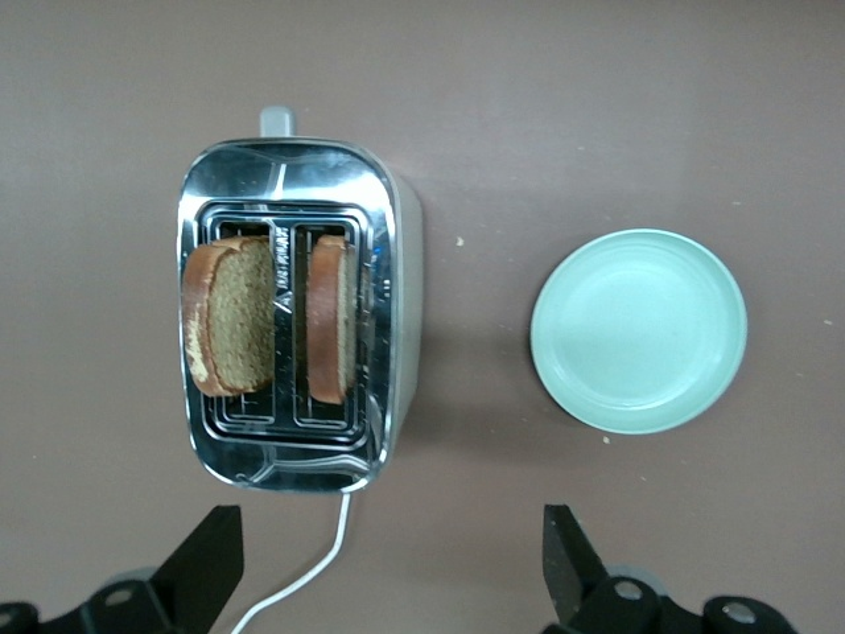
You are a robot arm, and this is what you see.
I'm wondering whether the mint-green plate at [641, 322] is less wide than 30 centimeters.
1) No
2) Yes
2)
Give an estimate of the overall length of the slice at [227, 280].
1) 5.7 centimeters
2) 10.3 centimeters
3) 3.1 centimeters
2)
